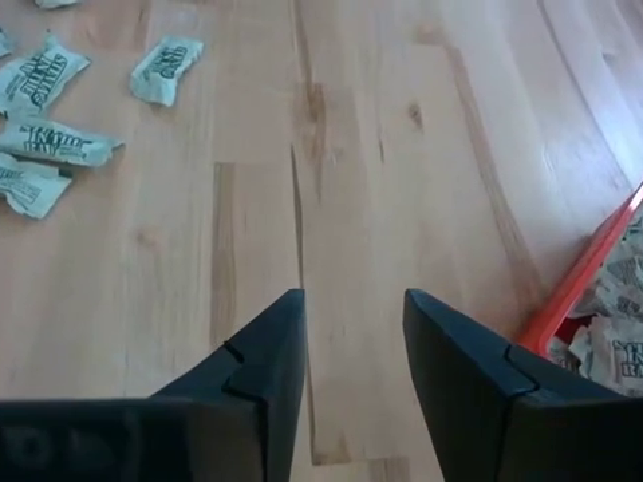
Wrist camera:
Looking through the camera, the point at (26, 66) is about 23.4 centimeters away.
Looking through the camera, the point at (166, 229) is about 21.9 centimeters away.
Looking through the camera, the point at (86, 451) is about 3.6 centimeters away.
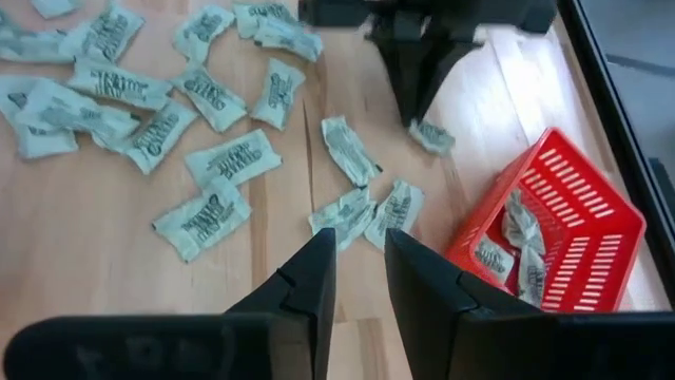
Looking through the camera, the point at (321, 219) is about 24.3 centimeters away.
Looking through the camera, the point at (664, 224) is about 34.5 centimeters away.
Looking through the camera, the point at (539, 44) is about 40.7 centimeters away.
